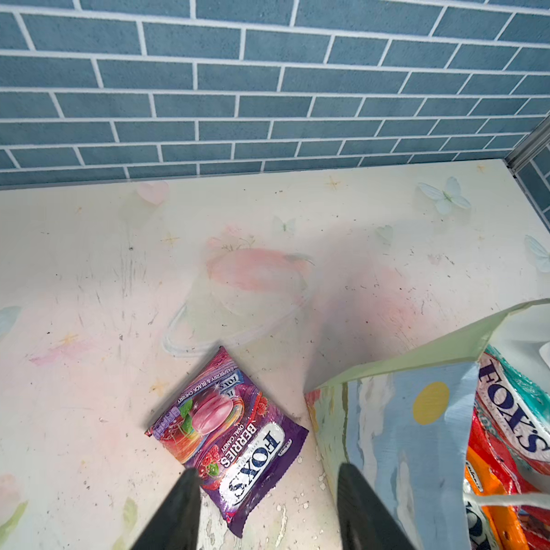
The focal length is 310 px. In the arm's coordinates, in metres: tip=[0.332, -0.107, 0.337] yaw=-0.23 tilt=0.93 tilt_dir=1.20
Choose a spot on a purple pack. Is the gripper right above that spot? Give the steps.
Purple pack: at (226, 432)
Going straight down, the gripper lands at: (215, 466)
Offset right in the picture ≈ 0.010 m
Offset up in the picture ≈ 0.034 m
Picture right, in the arm's axes = (cos(yaw), sin(yaw)) = (cos(-0.23), sin(-0.23)) = (0.974, -0.228)
Picture up, in the arm's axes = (-sin(yaw), cos(yaw)) = (0.228, 0.974)
Move = offset right · picture right + offset up · picture up = 0.010 · (0.974, -0.228) + 0.034 · (0.228, 0.974) = (0.017, 0.031) m
New position = tip + move = (0.332, -0.107) + (0.017, 0.031) = (0.349, -0.076) m
Length of the move = √(0.017² + 0.031²) = 0.035 m
Lined up (within 0.02 m)? 0.035 ≥ 0.02, so no
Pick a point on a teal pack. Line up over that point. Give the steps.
Teal pack: at (519, 411)
Going straight down, the gripper lands at: (215, 466)
Offset right in the picture ≈ 0.238 m
Offset up in the picture ≈ 0.038 m
Picture right, in the arm's axes = (cos(yaw), sin(yaw)) = (cos(-0.23), sin(-0.23)) = (0.974, -0.228)
Picture up, in the arm's axes = (-sin(yaw), cos(yaw)) = (0.228, 0.974)
Move = offset right · picture right + offset up · picture up = 0.238 · (0.974, -0.228) + 0.038 · (0.228, 0.974) = (0.240, -0.017) m
New position = tip + move = (0.332, -0.107) + (0.240, -0.017) = (0.572, -0.124) m
Length of the move = √(0.240² + (-0.017)²) = 0.241 m
Lined up before the move (within 0.02 m)? 0.241 ≥ 0.02, so no
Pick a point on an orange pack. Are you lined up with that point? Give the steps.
Orange pack: at (504, 528)
Going straight down, the gripper lands at: (215, 466)
Offset right in the picture ≈ 0.211 m
Offset up in the picture ≈ -0.039 m
Picture right, in the arm's axes = (cos(yaw), sin(yaw)) = (cos(-0.23), sin(-0.23)) = (0.974, -0.228)
Picture up, in the arm's axes = (-sin(yaw), cos(yaw)) = (0.228, 0.974)
Move = offset right · picture right + offset up · picture up = 0.211 · (0.974, -0.228) + (-0.039) · (0.228, 0.974) = (0.197, -0.086) m
New position = tip + move = (0.332, -0.107) + (0.197, -0.086) = (0.529, -0.193) m
Length of the move = √(0.197² + (-0.086)²) = 0.215 m
Lined up (within 0.02 m)? 0.215 ≥ 0.02, so no
